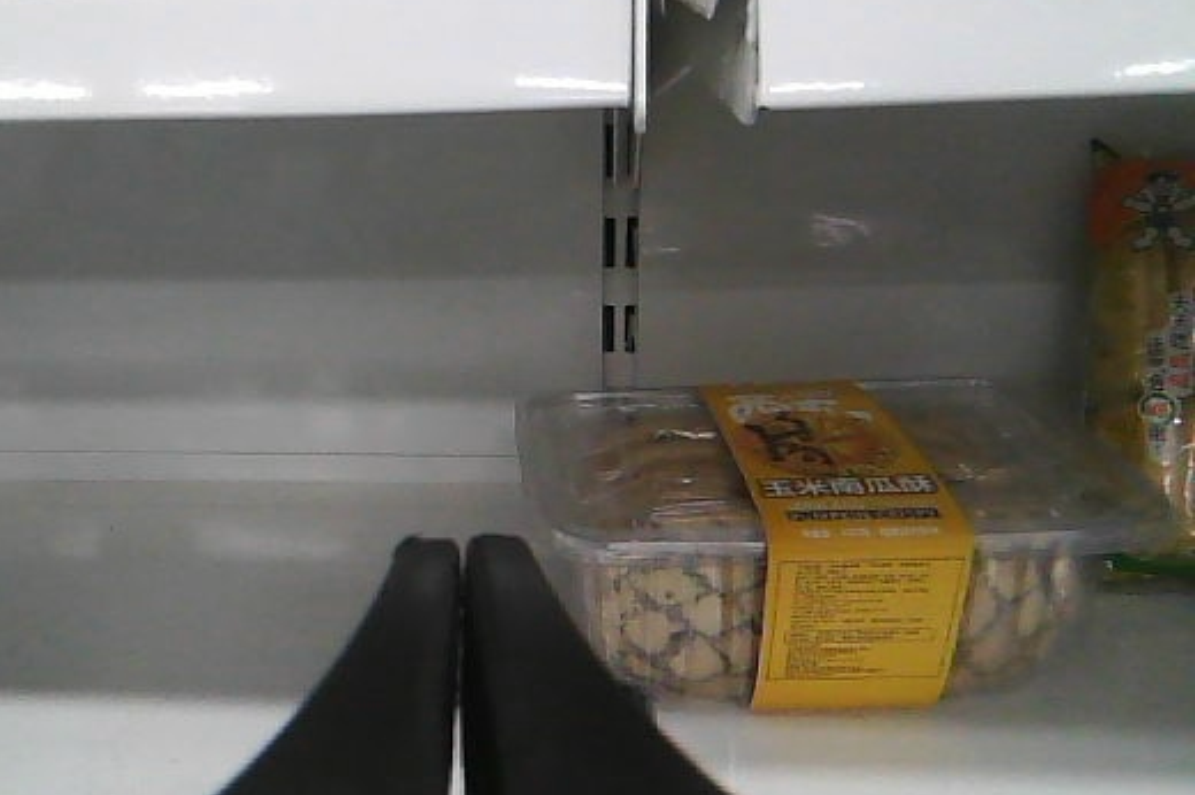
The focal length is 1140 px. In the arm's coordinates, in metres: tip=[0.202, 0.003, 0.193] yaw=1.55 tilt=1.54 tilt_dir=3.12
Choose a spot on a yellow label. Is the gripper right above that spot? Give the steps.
Yellow label: at (869, 543)
Going straight down, the gripper lands: below the image
Error right in the image ≈ 0.148 m
Error up in the image ≈ 0.248 m
Image right, in the arm's axes = (cos(yaw), sin(yaw)) = (cos(1.55), sin(1.55)) = (0.021, 1.000)
Image up, in the arm's axes = (-sin(yaw), cos(yaw)) = (-1.000, 0.021)
Move = error right × image right + error up × image up = 0.148 × (0.021, 1.000) + 0.248 × (-1.000, 0.021) = (-0.245, 0.153) m
Goal = tip + move = (0.202, 0.003) + (-0.245, 0.153) = (-0.043, 0.156) m
Length of the move = √((-0.245)² + 0.153²) = 0.289 m
Lined up (within 0.02 m)? 0.289 ≥ 0.02, so no
